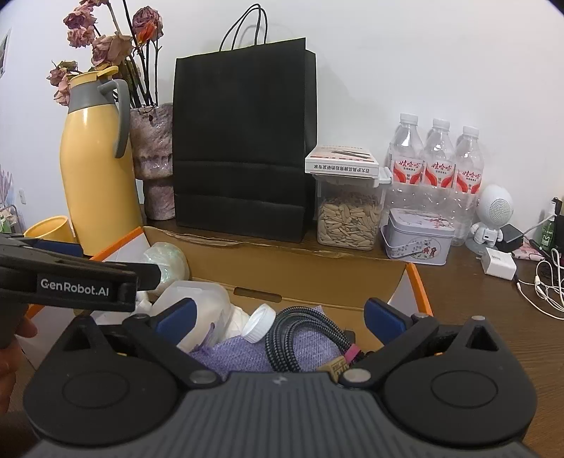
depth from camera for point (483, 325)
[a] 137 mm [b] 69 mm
b
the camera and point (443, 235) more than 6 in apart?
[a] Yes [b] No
a
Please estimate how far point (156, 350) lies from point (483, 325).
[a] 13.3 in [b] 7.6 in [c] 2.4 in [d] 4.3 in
d
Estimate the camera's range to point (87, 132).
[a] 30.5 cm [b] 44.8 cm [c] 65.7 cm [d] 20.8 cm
a
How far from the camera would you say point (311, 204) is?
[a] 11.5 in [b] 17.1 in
b
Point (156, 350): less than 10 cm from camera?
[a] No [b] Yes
b
